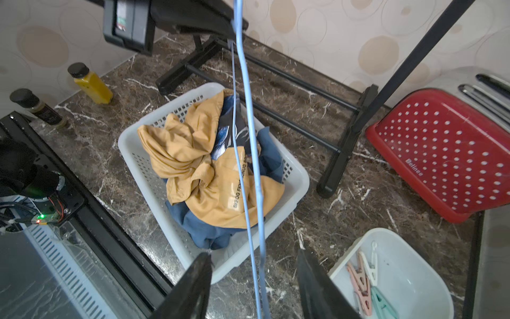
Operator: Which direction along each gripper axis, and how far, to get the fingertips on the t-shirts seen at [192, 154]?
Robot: Left by 10.7 centimeters; down by 4.2 centimeters; forward by 21.0 centimeters.
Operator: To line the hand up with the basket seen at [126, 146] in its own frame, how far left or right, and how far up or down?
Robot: Left by 26.9 centimeters; down by 5.7 centimeters.
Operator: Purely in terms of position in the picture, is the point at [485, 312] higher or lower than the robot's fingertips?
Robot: Lower.
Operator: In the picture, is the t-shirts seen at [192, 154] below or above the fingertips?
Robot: Above.
